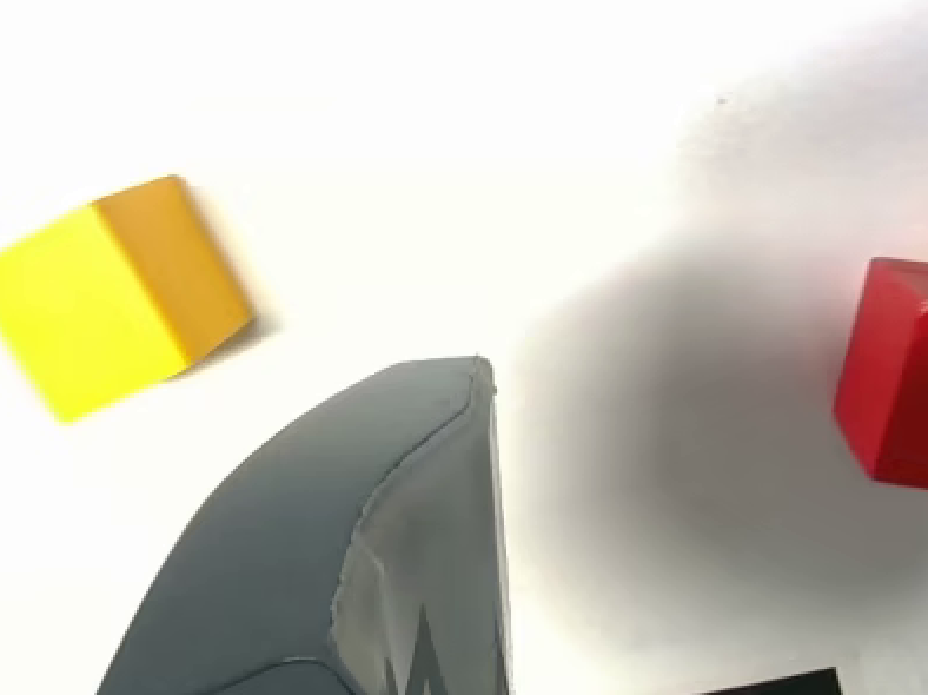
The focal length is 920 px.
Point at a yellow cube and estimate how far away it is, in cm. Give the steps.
Position in the image: (118, 295)
Edge pixels: (13, 352), (216, 243)
Size in pixels = √((216 - 13)² + (352 - 243)²) = 230 px
Real size ≈ 5.4 cm
Distance = focal length · real size / size in pixels = 920 · 5.4 / 230 = 21.6 cm
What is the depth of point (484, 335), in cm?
23.4
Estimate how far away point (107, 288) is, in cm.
19.9
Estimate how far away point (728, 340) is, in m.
0.225
